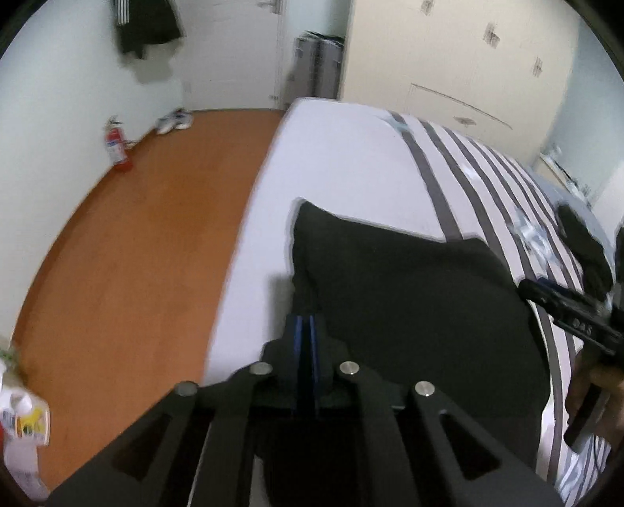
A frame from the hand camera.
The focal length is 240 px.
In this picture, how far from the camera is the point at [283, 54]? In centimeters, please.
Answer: ~133.9 centimeters
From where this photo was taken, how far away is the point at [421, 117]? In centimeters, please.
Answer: ~116.6 centimeters
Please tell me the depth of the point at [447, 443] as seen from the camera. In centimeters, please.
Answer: ~4.3 centimeters
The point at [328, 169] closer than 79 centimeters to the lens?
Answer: yes
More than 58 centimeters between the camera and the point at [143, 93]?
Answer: yes
